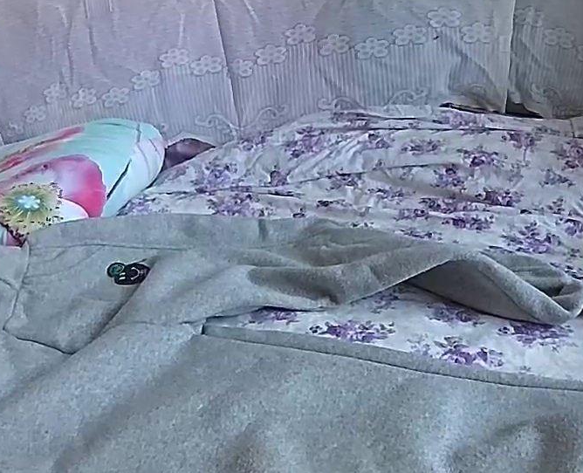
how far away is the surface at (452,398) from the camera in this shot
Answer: 33.2 cm
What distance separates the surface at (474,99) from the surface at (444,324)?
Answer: 52.9 cm
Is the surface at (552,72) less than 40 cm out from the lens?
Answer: Nope
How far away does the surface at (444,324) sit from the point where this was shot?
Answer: 43.8 cm
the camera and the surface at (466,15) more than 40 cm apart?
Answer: Yep
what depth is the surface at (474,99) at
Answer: 83.6 cm
